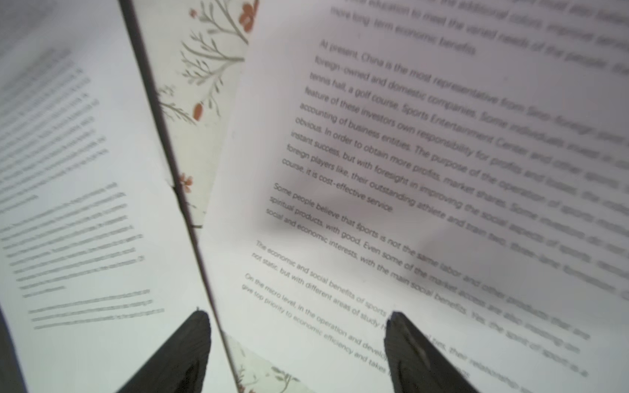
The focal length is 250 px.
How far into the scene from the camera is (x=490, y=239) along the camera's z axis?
0.10 m

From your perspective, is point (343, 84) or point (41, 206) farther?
point (41, 206)

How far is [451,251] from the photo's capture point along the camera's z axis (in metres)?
0.11

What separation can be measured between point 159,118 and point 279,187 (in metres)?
0.08

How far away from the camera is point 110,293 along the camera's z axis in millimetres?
160

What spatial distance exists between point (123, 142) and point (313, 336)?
0.15 meters

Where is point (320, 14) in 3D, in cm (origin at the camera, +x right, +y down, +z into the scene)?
(0.2, -7.3, 10.3)

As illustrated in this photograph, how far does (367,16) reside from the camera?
99 millimetres

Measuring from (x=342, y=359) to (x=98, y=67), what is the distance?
0.20 m

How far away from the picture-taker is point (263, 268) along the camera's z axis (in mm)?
131

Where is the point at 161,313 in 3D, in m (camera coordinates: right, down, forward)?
(-0.095, 0.068, 0.152)

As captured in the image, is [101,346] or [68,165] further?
[101,346]

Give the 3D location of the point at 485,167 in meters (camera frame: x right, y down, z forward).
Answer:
(0.065, -0.011, 0.099)

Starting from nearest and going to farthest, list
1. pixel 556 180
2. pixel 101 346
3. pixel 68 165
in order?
pixel 556 180 → pixel 68 165 → pixel 101 346

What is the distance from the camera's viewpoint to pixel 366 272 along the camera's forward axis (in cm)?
11.8

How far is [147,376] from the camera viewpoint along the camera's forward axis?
6.3 centimetres

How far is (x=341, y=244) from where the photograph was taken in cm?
11.9

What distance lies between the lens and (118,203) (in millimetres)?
145

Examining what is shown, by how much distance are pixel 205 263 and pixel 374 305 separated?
9.2 centimetres

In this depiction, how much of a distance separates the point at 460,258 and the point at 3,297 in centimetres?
33.3

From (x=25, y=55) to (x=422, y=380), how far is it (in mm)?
261

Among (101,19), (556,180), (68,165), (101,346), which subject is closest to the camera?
(556,180)

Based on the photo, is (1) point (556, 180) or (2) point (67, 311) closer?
(1) point (556, 180)
